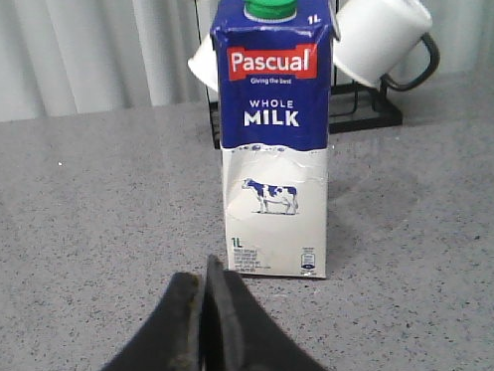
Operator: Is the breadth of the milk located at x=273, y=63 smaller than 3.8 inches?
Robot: Yes
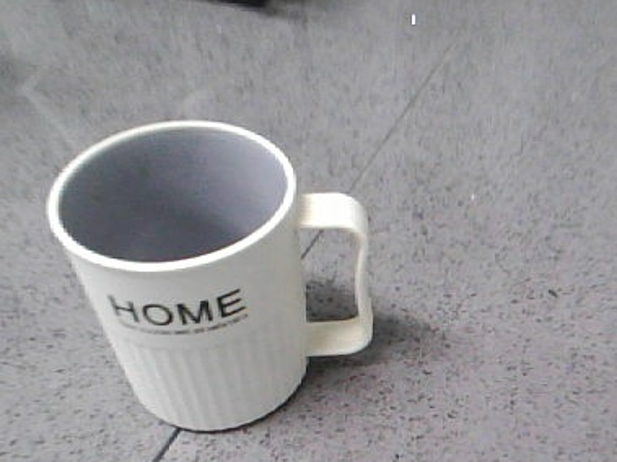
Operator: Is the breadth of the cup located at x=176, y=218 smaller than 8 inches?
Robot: Yes
